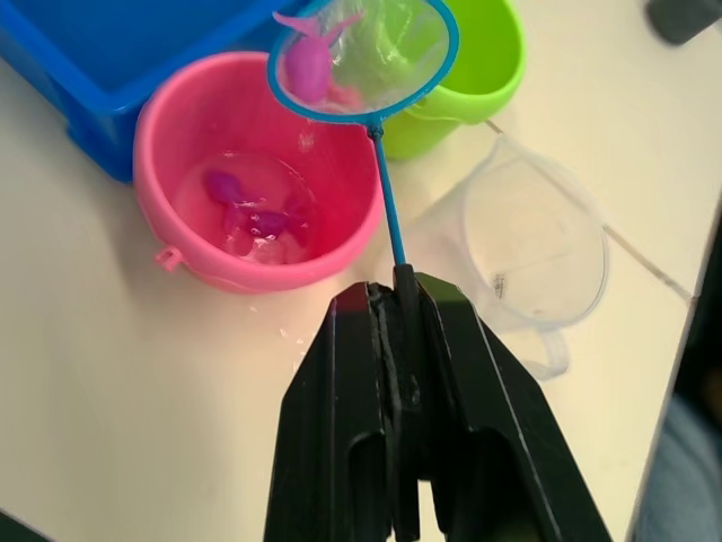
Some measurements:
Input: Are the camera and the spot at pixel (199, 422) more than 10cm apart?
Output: yes
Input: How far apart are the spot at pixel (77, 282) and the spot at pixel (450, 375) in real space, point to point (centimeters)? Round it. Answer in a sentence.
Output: The distance separating the spot at pixel (77, 282) and the spot at pixel (450, 375) is roughly 24cm.
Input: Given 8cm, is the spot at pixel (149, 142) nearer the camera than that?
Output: no
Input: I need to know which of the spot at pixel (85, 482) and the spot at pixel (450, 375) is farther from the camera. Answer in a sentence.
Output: Out of the spot at pixel (85, 482) and the spot at pixel (450, 375), the one further from the camera is the spot at pixel (85, 482).
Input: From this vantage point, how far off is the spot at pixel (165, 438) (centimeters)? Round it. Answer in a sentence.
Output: From the viewpoint of this photo, the spot at pixel (165, 438) is 23cm away.
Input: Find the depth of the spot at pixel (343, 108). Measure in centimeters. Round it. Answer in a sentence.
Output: The depth of the spot at pixel (343, 108) is 18cm.
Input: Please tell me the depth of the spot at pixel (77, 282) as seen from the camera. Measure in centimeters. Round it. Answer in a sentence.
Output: The camera depth at the spot at pixel (77, 282) is 23cm.
